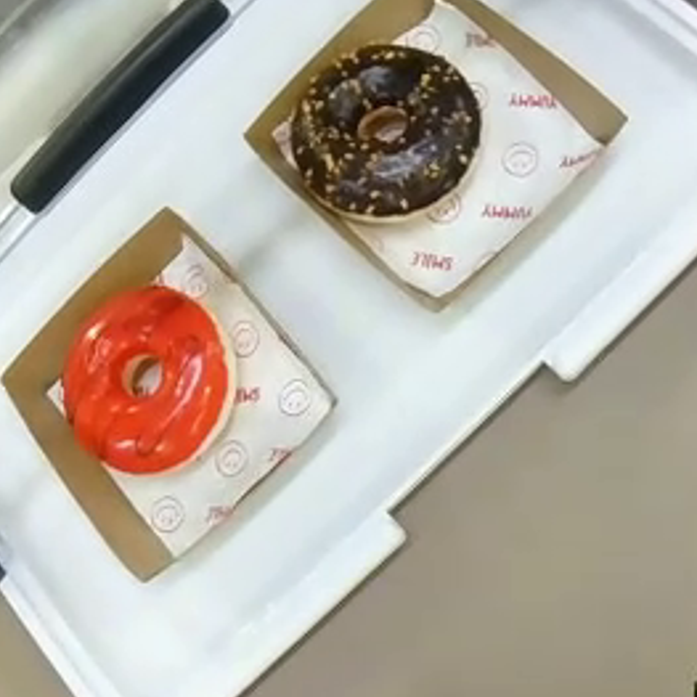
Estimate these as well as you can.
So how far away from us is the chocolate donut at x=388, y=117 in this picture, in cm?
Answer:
Approximately 44.9 centimeters.
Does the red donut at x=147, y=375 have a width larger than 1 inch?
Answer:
Yes.
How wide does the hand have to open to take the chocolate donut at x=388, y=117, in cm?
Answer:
Maybe 9.2 centimeters.
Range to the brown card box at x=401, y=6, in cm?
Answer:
Somewhere near 45.8 centimeters.
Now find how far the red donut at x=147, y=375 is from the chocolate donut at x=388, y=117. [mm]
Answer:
About 172 millimeters apart.
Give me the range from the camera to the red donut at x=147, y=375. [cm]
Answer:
About 46.5 centimeters.
